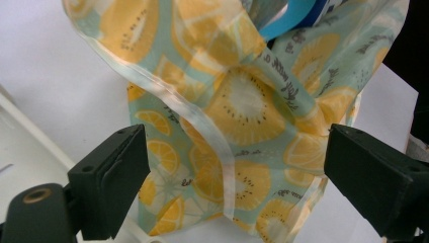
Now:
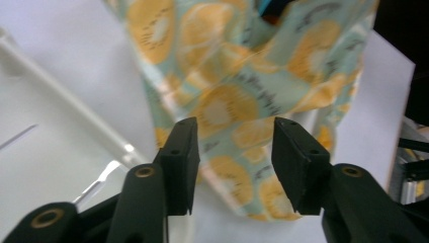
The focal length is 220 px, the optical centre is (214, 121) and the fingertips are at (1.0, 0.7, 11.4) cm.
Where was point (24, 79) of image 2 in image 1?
[2, 117]
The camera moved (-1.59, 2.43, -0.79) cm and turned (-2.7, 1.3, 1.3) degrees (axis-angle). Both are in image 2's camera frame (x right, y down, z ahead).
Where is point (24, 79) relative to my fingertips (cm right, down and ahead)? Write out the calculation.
Same point in image 1: (2, 117)
Lens distortion: small
Corrected for the turn = (2, 117) rotated by (2.7, -1.3, -1.3) degrees = (-8, 111)
Parallax in x = -8 − 24 = -32 px
Pixels from centre = -8 − 214 = -222 px
Depth = (focal length × move right − pixels from centre × move ahead) ÷ parallax = (220 × (-1.59) − (-222) × (-0.79)) ÷ (-32) = (-349.8 − 175.38) ÷ (-32) = -525.18 ÷ (-32) = 16.4 cm
Right of the camera ≈ -14.3 cm
Down from the camera ≈ -3.2 cm
Offset = (right, down, depth) − fingertips = (-14.3, -3.2, 16.4) − (1.0, 0.7, 11.4) = (-15.3, -3.9, 5.0) cm
Would the fingertips close on that exact spot? no
